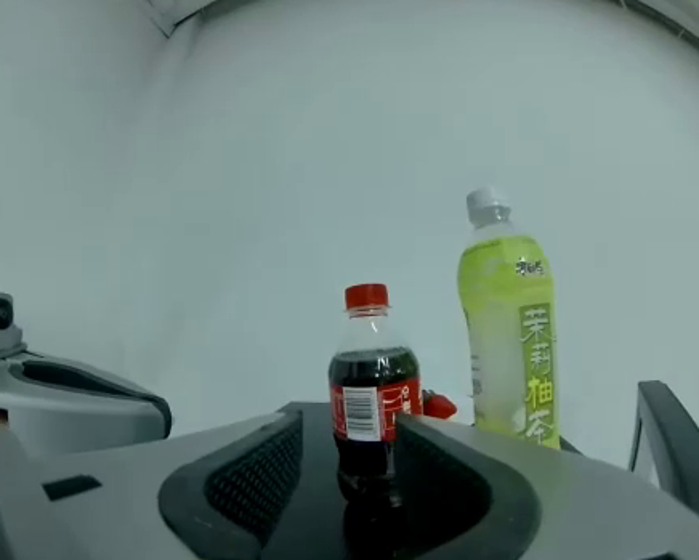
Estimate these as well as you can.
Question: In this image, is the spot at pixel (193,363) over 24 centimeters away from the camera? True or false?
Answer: true

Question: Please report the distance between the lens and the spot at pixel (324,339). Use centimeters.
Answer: I'd say 47 centimeters.

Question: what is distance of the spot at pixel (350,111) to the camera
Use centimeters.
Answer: It's 55 centimeters away.

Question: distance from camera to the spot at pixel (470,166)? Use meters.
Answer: Around 0.47 meters.

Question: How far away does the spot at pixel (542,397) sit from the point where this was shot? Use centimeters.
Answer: 11 centimeters from the camera.

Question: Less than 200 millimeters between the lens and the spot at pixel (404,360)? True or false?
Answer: true

